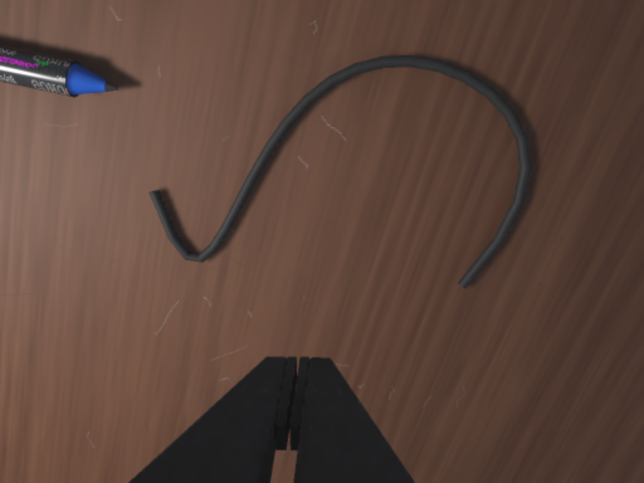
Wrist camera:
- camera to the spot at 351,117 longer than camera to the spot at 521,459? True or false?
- false
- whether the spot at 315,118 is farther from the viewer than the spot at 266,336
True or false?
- false
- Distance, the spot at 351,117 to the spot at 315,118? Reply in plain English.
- It's about 20 mm.
